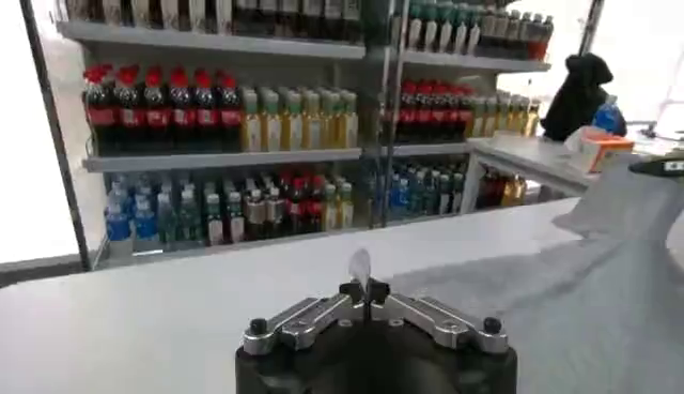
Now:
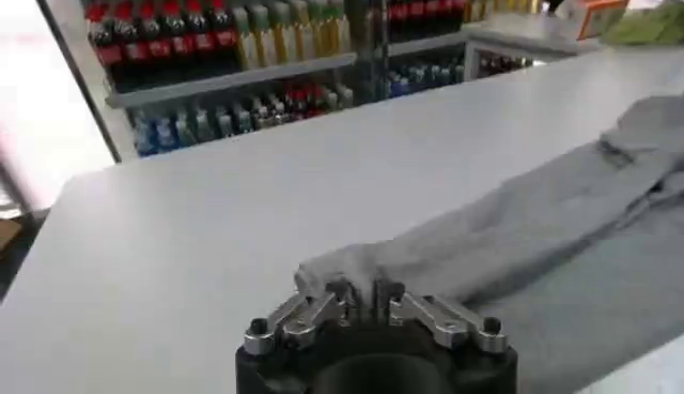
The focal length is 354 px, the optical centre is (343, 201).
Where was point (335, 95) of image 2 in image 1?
[332, 187]
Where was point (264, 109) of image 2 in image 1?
[257, 192]
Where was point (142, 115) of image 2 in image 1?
[122, 180]
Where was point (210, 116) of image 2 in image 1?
[197, 192]
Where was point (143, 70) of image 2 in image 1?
[135, 137]
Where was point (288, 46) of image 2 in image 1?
[293, 134]
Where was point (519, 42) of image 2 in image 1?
[527, 165]
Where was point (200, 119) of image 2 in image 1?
[185, 194]
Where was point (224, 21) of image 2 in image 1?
[232, 101]
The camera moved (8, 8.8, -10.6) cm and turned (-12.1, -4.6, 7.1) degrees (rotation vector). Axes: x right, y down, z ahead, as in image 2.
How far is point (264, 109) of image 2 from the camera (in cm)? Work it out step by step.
Same point in image 1: (257, 192)
Lens distortion: small
Corrected for the turn = (257, 192) rotated by (12.1, 4.6, -7.1) degrees = (280, 126)
Shift in y = 126 - 109 = 17 px
Pixels from centre = 126 - 201 = -75 px
Depth = (focal length * move down - pixels from centre * move ahead) / shift = (354 * 8.8 - (-75) * (-10.6)) / 17 = (3115.2 - 795) / 17 = 2320.2 / 17 = 136.5 cm
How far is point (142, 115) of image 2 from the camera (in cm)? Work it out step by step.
Same point in image 1: (122, 180)
Lens distortion: small
Corrected for the turn = (122, 180) rotated by (12.1, 4.6, -7.1) degrees = (149, 132)
Shift in y = 132 - 115 = 17 px
Pixels from centre = 132 - 201 = -69 px
Depth = (focal length * move down - pixels from centre * move ahead) / shift = (354 * 8.8 - (-69) * (-10.6)) / 17 = (3115.2 - 731.4) / 17 = 2383.8 / 17 = 140.2 cm
